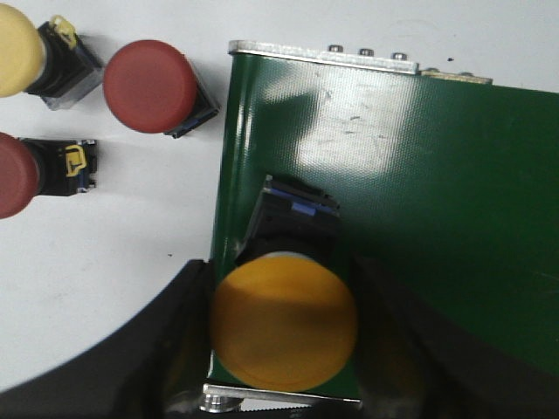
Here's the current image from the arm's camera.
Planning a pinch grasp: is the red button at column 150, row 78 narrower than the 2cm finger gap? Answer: no
